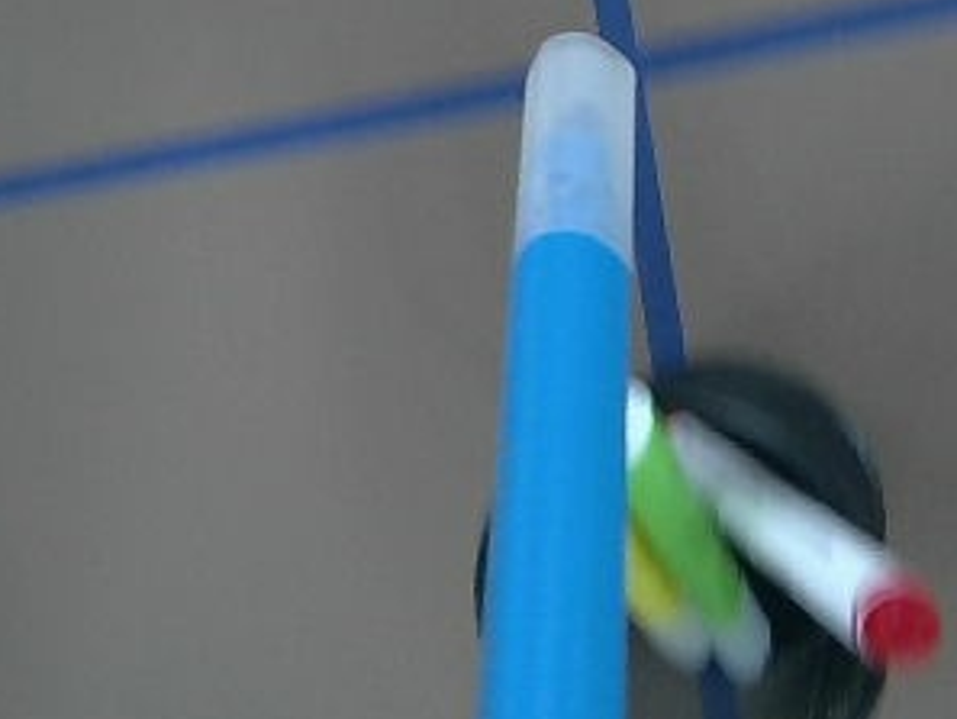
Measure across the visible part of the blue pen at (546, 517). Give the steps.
Physical span: about 1.5 cm
Endpoints: (494, 514), (622, 522)
Span in pixels = sqrt((622 - 494)^2 + (522 - 514)^2) = 128 px
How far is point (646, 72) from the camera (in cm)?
41.6
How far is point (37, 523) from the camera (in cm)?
49.1
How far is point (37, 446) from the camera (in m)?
0.490
